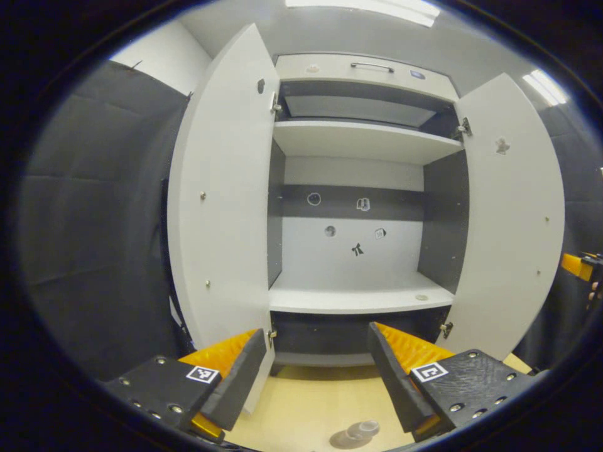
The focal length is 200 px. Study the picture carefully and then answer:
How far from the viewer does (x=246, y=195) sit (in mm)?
300

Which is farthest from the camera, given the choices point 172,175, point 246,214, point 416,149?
point 416,149

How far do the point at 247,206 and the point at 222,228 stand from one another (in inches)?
3.42

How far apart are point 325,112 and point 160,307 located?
1250 millimetres

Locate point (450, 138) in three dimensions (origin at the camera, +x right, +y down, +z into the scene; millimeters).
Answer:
(425, -293, 408)

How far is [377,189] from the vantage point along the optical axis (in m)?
0.656

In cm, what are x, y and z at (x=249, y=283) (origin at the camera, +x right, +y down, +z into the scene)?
(-8.9, 10.9, 31.6)

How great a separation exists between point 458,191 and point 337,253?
46.0 centimetres

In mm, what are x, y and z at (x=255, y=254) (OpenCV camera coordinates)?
(-83, 59, 356)

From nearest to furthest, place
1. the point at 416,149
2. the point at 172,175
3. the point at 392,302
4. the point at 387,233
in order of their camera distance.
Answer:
1. the point at 172,175
2. the point at 392,302
3. the point at 416,149
4. the point at 387,233

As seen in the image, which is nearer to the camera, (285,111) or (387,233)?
(285,111)

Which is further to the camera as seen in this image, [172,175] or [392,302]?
[392,302]

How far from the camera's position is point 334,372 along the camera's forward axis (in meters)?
0.502

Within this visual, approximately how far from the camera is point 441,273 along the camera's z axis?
485 mm

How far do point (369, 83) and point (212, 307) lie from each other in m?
0.611

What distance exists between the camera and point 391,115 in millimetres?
539

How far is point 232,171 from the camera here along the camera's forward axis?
245 mm

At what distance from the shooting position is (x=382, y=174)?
65.0 centimetres

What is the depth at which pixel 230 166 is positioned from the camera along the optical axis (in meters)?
0.237

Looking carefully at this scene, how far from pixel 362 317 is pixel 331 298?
0.317 metres

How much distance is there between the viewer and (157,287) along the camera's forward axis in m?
0.789

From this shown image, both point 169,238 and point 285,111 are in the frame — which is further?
point 285,111

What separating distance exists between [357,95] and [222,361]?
2.179 ft
